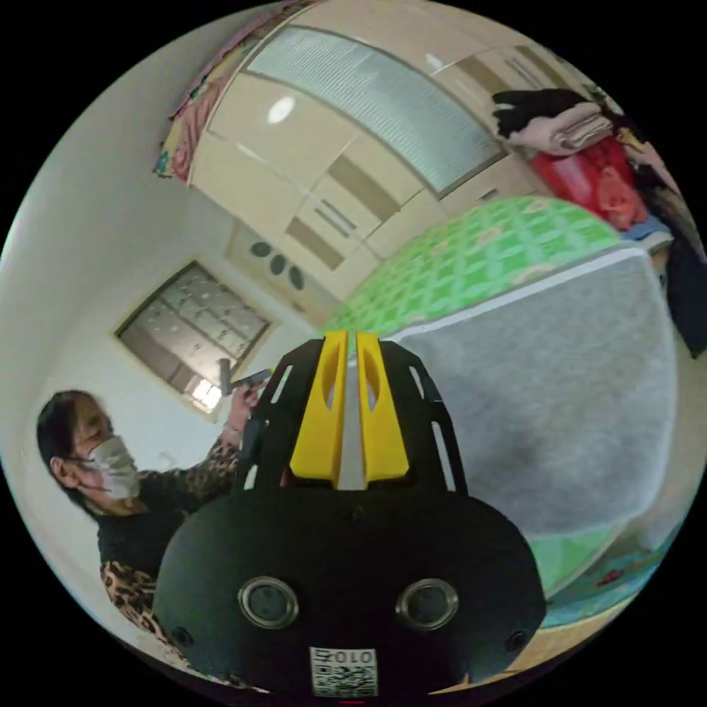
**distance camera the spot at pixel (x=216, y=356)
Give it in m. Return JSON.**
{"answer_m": 2.08}

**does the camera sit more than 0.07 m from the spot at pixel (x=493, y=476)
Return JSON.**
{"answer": true}

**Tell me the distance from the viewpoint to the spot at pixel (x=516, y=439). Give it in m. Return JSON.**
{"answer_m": 0.15}

